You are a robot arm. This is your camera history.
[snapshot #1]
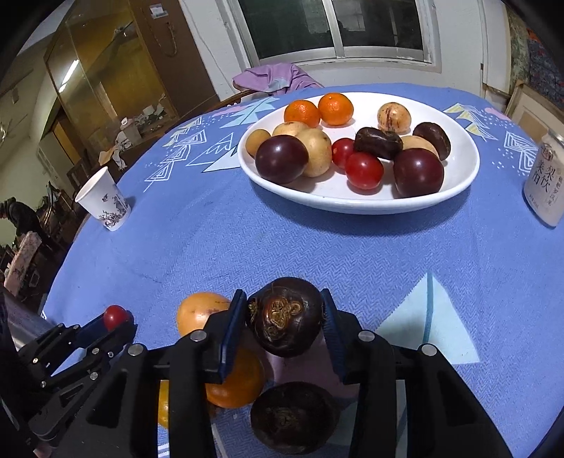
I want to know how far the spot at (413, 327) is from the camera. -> Approximately 103mm
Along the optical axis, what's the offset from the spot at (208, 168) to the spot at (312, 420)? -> Approximately -208mm
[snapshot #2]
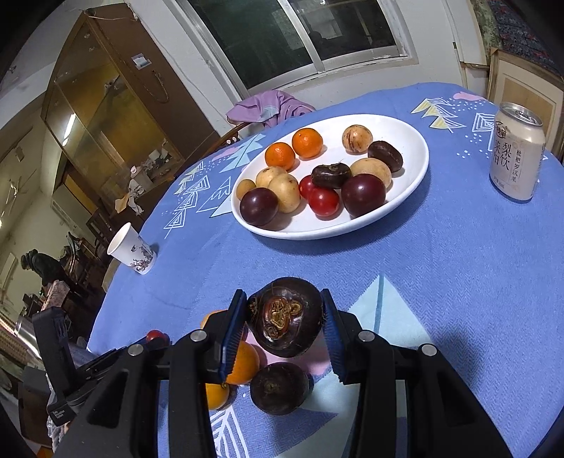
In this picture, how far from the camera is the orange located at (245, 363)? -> Approximately 137mm
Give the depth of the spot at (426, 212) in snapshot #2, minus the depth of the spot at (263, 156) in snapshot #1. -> 27mm
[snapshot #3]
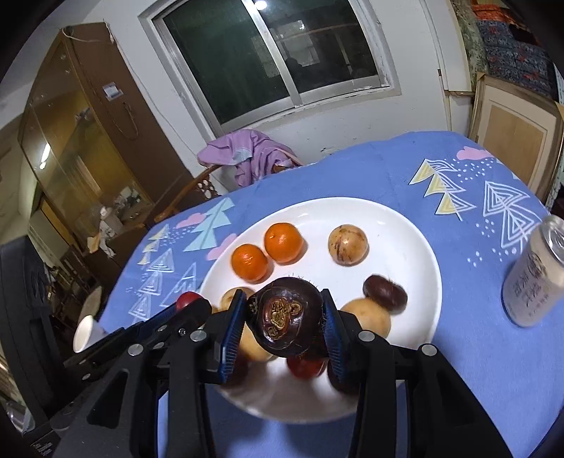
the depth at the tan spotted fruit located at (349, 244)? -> Approximately 213mm
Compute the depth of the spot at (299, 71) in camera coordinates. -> Approximately 946mm
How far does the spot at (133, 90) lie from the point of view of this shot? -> Approximately 821mm
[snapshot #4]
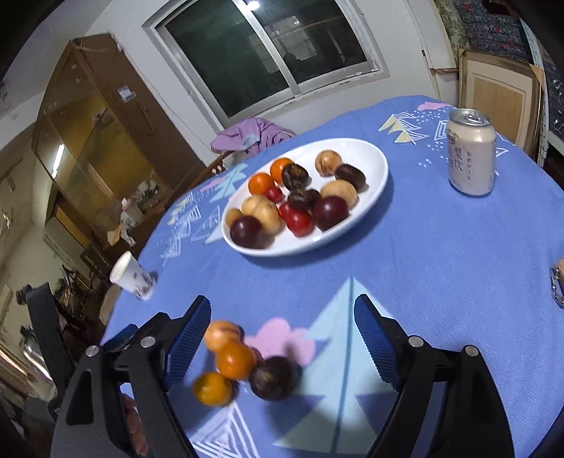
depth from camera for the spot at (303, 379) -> Approximately 157mm
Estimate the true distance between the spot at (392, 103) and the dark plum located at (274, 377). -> Approximately 592mm
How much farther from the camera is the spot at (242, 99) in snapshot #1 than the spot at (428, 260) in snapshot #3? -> 813mm
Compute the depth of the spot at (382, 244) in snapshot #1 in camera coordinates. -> Approximately 142mm
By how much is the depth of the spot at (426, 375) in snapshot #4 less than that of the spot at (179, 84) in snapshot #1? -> 799mm
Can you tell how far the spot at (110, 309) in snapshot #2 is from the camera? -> Approximately 327mm
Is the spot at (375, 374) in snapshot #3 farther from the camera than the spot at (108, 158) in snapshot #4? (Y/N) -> N
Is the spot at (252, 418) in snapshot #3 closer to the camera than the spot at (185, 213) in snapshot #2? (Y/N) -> Y
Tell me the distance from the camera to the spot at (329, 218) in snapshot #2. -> Approximately 218mm
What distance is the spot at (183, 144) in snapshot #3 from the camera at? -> Approximately 1181mm
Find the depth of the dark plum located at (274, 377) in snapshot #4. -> Approximately 148mm
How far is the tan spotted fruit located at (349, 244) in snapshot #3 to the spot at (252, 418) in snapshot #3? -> Approximately 199mm
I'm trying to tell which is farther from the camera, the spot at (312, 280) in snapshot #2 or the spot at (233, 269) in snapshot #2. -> The spot at (233, 269) in snapshot #2
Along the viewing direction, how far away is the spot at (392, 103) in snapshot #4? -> Approximately 411mm
